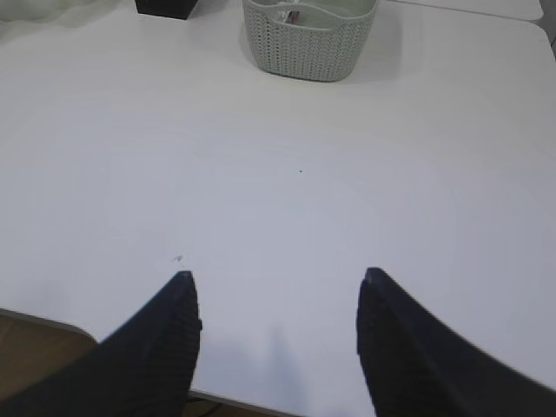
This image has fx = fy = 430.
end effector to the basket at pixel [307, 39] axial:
15 inches
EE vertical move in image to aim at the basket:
Up
